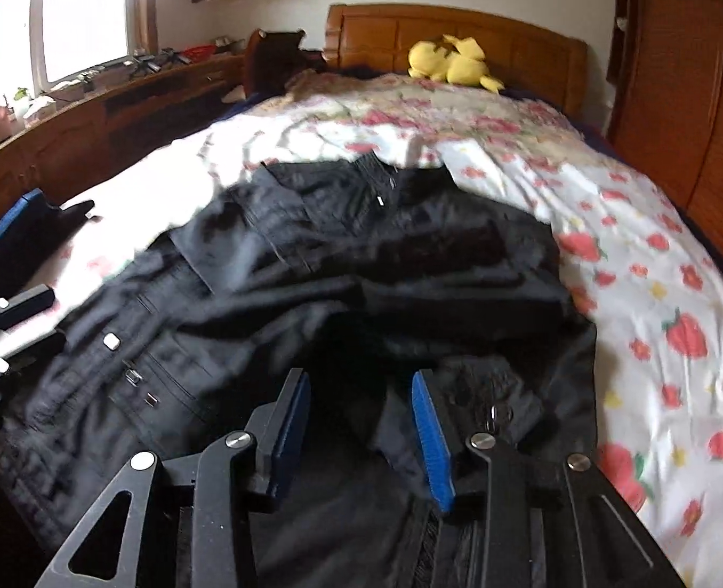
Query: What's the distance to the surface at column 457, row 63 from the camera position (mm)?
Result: approx. 1163 mm
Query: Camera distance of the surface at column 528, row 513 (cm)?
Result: approx. 4.7 cm
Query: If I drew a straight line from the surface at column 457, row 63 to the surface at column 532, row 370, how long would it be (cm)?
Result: approx. 146.5 cm
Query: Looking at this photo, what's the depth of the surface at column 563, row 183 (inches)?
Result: approx. 22.8 in
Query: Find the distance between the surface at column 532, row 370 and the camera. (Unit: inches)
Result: approx. 9.5 in
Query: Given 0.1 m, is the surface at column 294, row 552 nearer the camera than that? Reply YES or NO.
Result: NO
